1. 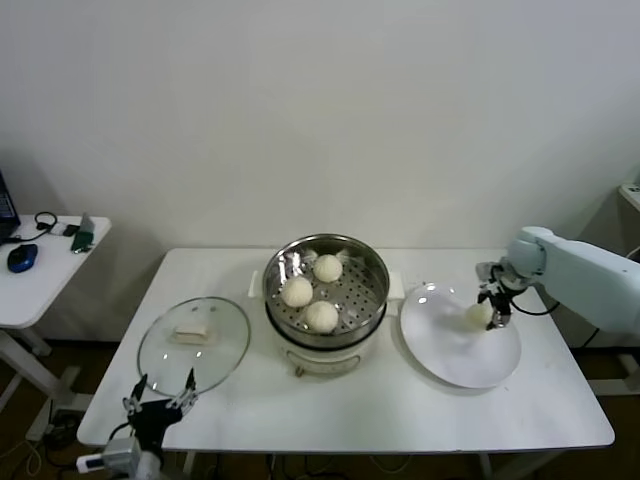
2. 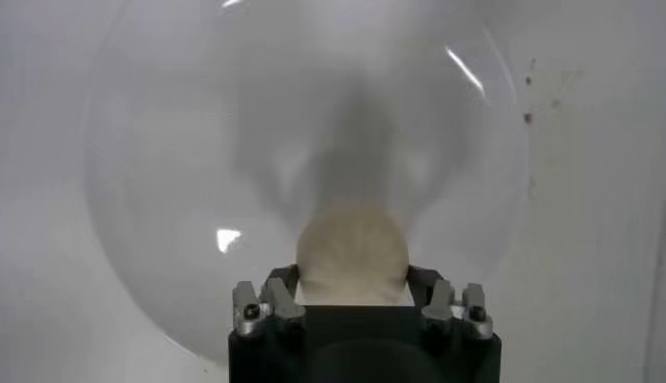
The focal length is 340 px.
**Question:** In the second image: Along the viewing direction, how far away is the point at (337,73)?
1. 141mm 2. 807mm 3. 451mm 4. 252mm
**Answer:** 4. 252mm

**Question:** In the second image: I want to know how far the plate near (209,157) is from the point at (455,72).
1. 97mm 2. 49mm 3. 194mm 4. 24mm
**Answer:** 3. 194mm

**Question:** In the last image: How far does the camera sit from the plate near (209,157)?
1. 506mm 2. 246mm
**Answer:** 2. 246mm

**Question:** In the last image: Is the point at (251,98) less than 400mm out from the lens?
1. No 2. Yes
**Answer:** 2. Yes

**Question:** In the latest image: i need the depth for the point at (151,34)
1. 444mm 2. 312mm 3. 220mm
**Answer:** 3. 220mm

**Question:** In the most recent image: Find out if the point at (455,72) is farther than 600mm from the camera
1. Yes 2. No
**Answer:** 2. No

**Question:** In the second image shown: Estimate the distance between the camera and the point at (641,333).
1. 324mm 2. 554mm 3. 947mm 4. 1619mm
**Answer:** 1. 324mm

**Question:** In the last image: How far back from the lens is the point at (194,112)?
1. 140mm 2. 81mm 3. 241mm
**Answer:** 3. 241mm

